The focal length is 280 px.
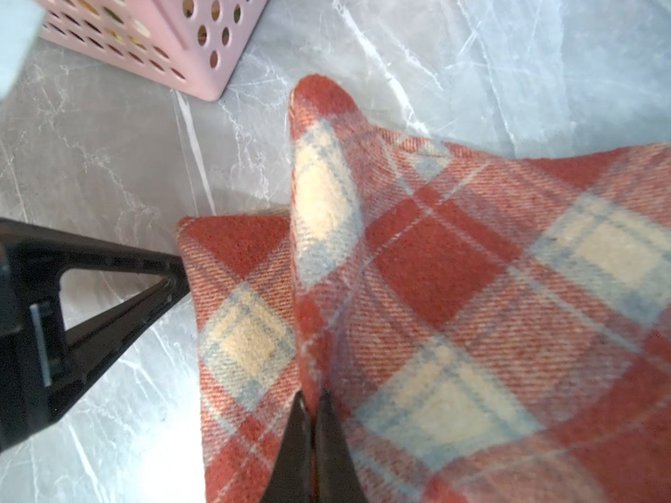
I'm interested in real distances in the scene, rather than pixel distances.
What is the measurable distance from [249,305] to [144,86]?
0.157m

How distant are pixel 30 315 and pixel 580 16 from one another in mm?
298

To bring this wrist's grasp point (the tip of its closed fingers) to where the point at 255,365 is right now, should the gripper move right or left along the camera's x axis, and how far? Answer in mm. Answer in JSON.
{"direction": "left", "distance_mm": 30}

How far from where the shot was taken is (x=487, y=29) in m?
0.176

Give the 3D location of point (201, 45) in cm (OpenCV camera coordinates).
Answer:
(-6.9, -9.9, 13.7)

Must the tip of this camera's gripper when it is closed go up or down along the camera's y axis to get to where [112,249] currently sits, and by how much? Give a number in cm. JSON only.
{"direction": "up", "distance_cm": 4.9}

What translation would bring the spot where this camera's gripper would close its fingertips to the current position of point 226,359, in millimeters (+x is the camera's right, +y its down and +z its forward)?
(-44, 1, 38)

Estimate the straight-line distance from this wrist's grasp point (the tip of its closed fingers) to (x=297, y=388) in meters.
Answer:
0.040

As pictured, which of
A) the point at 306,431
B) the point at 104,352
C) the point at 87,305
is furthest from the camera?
the point at 87,305

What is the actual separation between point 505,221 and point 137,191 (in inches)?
8.17

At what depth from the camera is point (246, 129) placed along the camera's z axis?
16.9 centimetres

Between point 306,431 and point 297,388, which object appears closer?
point 306,431

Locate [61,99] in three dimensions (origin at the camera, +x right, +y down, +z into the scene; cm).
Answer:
(-18.8, -9.8, 17.5)

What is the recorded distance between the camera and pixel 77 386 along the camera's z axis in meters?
0.100

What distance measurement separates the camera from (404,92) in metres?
0.171

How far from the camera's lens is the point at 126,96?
17.5cm

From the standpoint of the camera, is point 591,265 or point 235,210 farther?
point 235,210

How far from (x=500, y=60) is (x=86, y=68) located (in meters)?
0.270

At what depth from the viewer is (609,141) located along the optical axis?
16.4cm

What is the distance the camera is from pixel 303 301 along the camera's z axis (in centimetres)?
10.7

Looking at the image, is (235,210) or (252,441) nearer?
(252,441)

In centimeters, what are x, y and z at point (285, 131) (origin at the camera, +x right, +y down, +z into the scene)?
(-3.1, -6.9, 16.9)

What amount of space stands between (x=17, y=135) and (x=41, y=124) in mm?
18

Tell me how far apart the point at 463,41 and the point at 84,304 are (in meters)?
0.271

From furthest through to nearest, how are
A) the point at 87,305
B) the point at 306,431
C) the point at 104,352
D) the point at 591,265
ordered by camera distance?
1. the point at 87,305
2. the point at 591,265
3. the point at 104,352
4. the point at 306,431

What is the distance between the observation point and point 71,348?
4.30 inches

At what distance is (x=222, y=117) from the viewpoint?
171 mm
